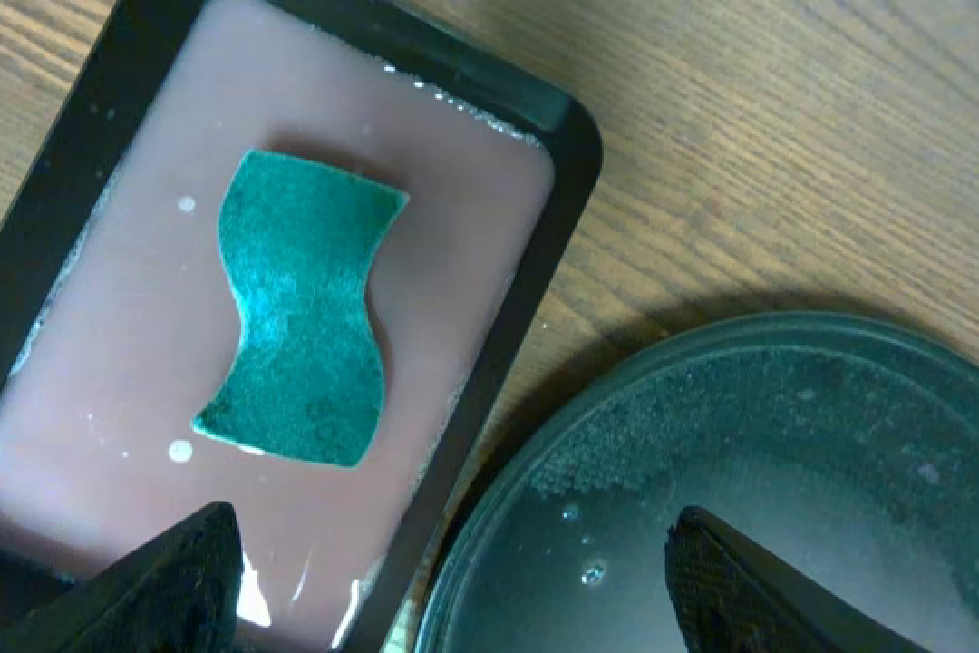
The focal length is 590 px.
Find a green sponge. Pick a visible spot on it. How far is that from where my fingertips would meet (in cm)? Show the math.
Where the fingertips would meet: pixel (450, 536), depth ~ 9.5 cm
Green sponge: pixel (309, 214), depth ~ 22.5 cm
Forward = object depth - fingertip depth = 22.5 - 9.5 = 13.0 cm
Right of the fingertips ~ -5.5 cm
Down from the fingertips ~ -7.7 cm
Total distance = sqrt(forward**2 + right**2 + down**2) = sqrt(13.0**2 + (-5.5)**2 + (-7.7)**2) = 16.1 cm
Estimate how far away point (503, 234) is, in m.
0.27
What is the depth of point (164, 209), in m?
0.24
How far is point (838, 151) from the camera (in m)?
0.29
